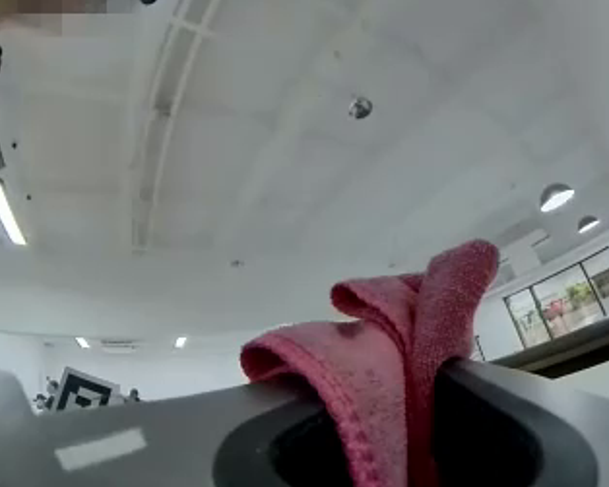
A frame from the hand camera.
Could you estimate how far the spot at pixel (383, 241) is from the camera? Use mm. about 5526mm
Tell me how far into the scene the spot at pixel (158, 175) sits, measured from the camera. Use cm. about 318.2cm
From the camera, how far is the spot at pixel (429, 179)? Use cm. about 403.8cm
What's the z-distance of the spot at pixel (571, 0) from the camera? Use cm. about 94.8cm
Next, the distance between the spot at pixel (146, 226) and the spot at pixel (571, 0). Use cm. about 498.8cm
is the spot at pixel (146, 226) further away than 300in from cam no
